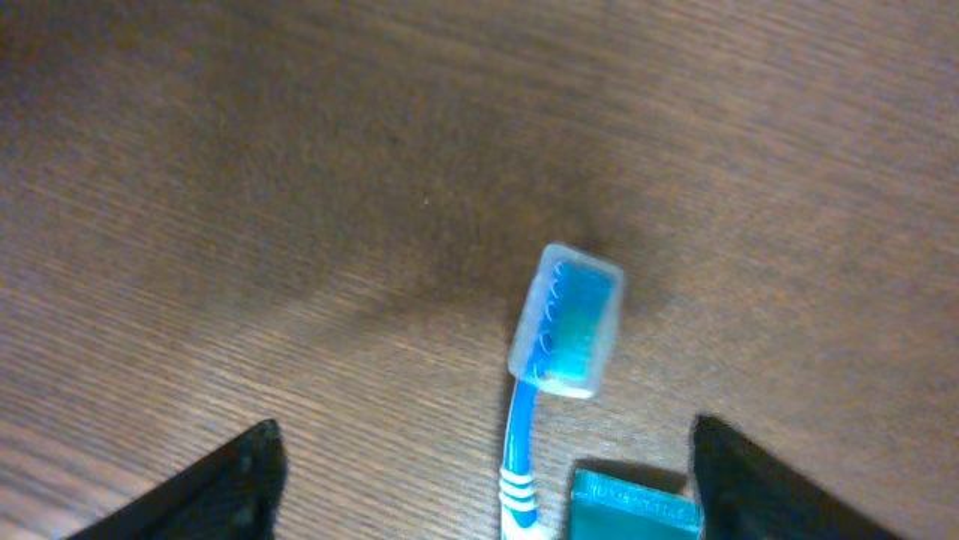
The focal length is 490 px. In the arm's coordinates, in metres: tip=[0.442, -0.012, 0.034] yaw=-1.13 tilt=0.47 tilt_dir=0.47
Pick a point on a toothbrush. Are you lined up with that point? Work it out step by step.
Toothbrush: at (564, 339)
Spot straight below the gripper: (477, 396)
Gap right in the picture ≈ 0.022 m
Gap up in the picture ≈ 0.018 m
Picture right, in the arm's axes = (cos(yaw), sin(yaw)) = (cos(-1.13), sin(-1.13)) = (0.427, -0.904)
Picture up, in the arm's axes = (-sin(yaw), cos(yaw)) = (0.904, 0.427)
Move = gap right · picture right + gap up · picture up = 0.022 · (0.427, -0.904) + 0.018 · (0.904, 0.427) = (0.026, -0.012) m
New position = tip + move = (0.442, -0.012) + (0.026, -0.012) = (0.468, -0.024) m
Distance to move = √(0.026² + (-0.012)²) = 0.029 m
Lined up (within 0.02 m)? 0.029 ≥ 0.02, so no
